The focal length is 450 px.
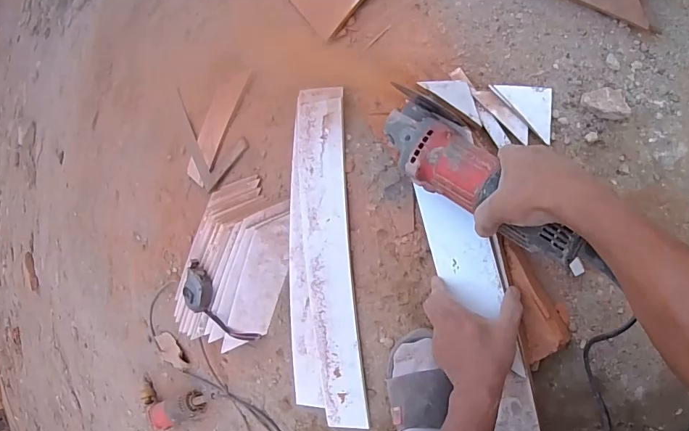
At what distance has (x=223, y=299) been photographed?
751 mm

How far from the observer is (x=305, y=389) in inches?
26.89

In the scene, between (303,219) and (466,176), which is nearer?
(466,176)

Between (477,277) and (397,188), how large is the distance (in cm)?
18.7

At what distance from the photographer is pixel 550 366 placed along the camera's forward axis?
479mm

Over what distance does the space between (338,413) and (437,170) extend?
1.423ft

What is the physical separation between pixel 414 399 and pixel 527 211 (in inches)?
12.32

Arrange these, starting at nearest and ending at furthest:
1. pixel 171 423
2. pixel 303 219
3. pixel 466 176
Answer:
pixel 466 176
pixel 303 219
pixel 171 423

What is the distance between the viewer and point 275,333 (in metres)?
0.76

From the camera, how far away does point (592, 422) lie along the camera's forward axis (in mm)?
452

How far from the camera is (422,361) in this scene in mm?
549

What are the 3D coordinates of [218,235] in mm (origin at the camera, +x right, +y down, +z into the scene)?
(-220, 26, 754)

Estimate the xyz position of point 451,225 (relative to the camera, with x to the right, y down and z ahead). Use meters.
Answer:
(0.119, 0.010, 0.491)

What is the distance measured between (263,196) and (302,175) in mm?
131

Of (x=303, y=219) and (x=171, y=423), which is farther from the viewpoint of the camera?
(x=171, y=423)

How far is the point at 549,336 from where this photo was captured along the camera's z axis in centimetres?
44.4

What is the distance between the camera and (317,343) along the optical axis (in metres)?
0.67

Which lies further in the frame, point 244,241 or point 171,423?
point 171,423

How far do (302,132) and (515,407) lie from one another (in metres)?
0.48

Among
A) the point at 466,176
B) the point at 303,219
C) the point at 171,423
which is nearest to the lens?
the point at 466,176

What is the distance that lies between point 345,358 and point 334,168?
280 mm

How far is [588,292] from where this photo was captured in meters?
0.46

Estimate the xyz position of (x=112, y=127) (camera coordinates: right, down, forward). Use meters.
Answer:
(-0.687, -0.280, 1.160)
